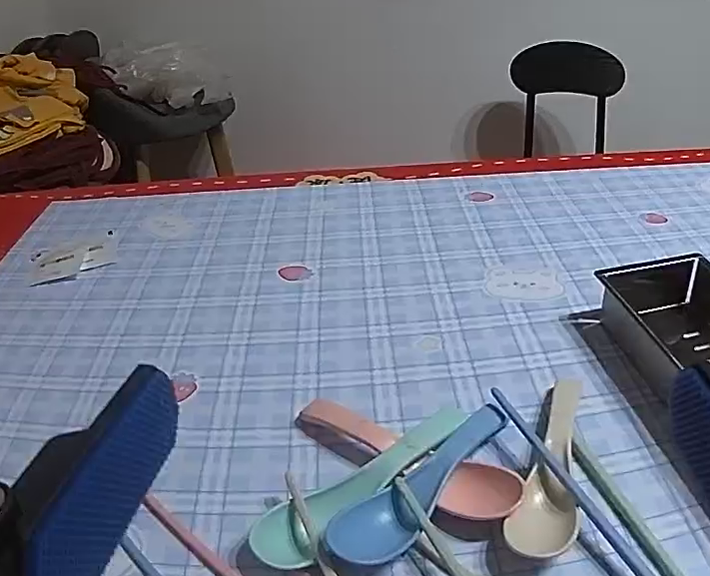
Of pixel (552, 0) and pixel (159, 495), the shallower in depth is pixel (159, 495).
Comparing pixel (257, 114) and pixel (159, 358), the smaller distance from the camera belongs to pixel (159, 358).
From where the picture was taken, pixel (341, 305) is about 47.7 centimetres away.
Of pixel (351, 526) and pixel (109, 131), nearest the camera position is pixel (351, 526).
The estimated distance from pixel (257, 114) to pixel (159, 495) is 118.4 centimetres.
